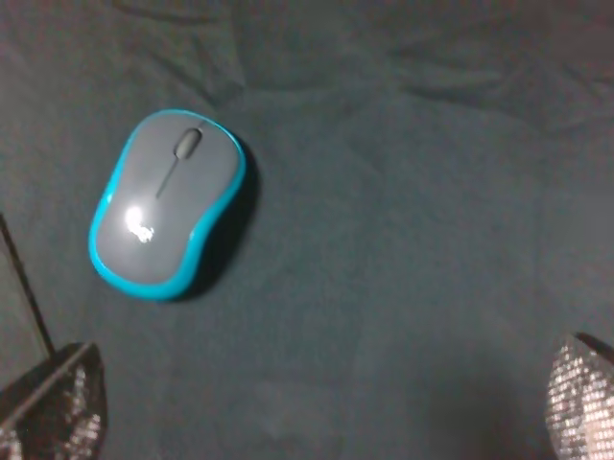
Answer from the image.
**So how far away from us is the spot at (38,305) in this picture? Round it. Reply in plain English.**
Seen from the camera, the spot at (38,305) lies at a depth of 32 cm.

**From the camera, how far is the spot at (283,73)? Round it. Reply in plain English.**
Along the camera's viewing axis, the spot at (283,73) is 33 cm out.

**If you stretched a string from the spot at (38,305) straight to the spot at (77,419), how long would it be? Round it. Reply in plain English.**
The straight-line distance between the spot at (38,305) and the spot at (77,419) is 24 cm.

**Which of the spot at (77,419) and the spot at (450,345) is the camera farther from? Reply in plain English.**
Looking at the spot at (77,419) and the spot at (450,345), the one further back is the spot at (450,345).

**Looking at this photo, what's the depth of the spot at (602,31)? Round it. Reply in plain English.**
The z-distance from the camera to the spot at (602,31) is 34 cm.

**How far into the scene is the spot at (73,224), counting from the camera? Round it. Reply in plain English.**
Relative to the camera, the spot at (73,224) sits at a depth of 32 cm.

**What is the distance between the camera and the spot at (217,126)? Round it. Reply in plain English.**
The distance from the camera to the spot at (217,126) is 31 cm.

